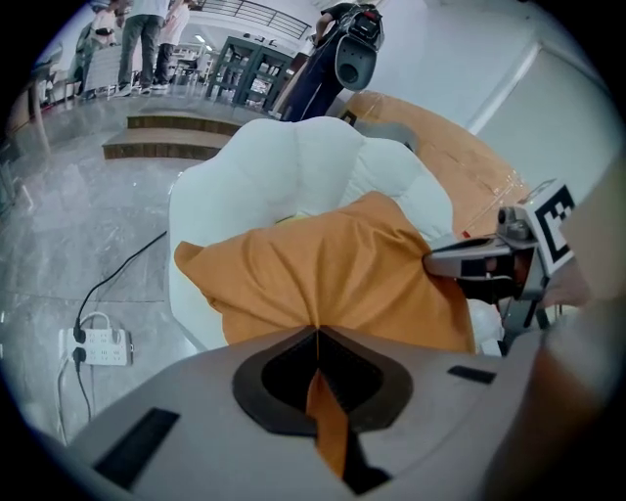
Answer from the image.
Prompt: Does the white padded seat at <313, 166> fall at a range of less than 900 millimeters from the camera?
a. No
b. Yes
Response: b

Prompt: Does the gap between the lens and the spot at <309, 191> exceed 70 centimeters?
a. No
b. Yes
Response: a

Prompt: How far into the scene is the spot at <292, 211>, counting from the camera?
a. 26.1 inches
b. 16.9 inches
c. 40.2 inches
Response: b

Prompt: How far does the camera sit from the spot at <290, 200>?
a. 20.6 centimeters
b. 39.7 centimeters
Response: b

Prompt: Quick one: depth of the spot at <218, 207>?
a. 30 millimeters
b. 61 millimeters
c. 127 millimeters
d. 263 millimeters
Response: d

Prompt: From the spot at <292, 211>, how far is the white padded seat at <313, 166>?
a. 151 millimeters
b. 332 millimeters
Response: a

